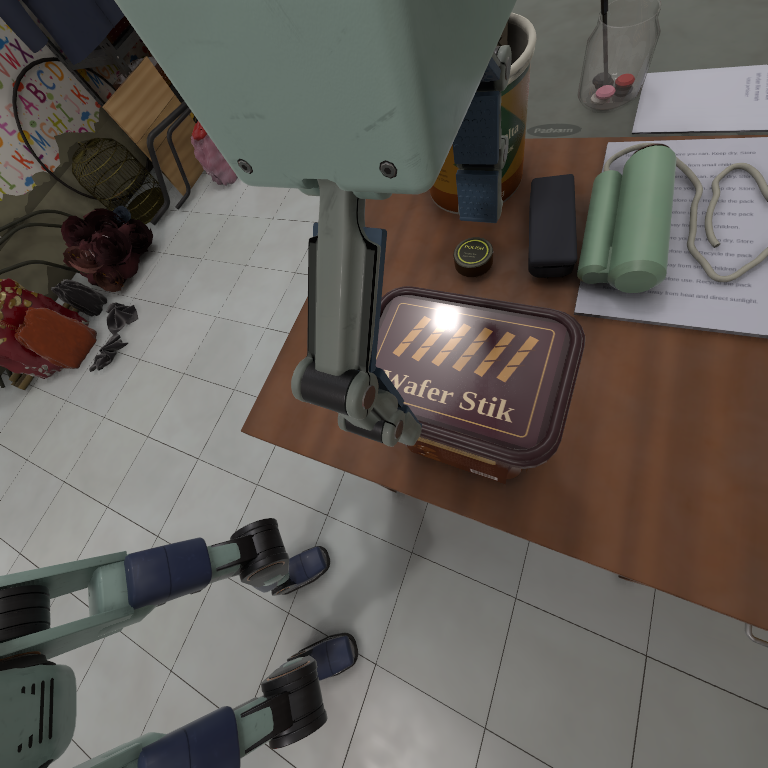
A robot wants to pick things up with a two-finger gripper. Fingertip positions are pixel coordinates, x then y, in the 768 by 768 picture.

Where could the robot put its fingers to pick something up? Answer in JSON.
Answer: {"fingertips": [[524, 235], [577, 230]]}

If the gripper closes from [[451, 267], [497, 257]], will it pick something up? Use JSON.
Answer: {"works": true}

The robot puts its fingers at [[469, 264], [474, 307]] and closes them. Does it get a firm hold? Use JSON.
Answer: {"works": false, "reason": "finger_hits_object"}

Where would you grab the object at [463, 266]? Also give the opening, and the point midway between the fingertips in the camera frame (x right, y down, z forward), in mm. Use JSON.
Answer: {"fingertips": [[447, 264], [500, 256]], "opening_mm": 73, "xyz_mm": [128, -175, 521]}

